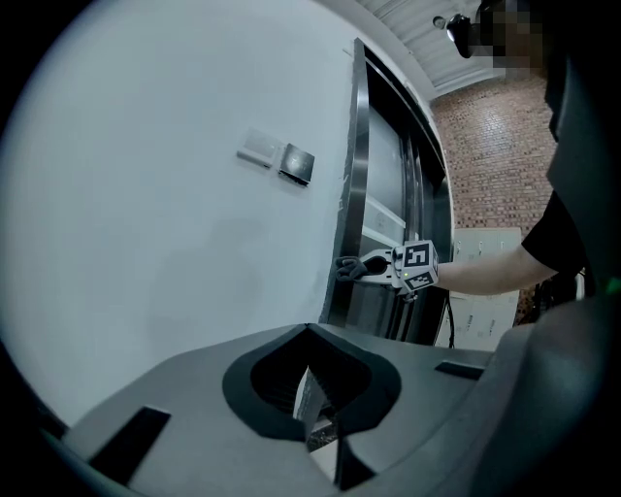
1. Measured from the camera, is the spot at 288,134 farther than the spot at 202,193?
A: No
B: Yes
B
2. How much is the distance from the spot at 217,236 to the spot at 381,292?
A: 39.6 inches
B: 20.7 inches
A
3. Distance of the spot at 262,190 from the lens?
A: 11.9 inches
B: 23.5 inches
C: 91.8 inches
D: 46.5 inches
A
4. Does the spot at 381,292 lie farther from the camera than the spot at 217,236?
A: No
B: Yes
B
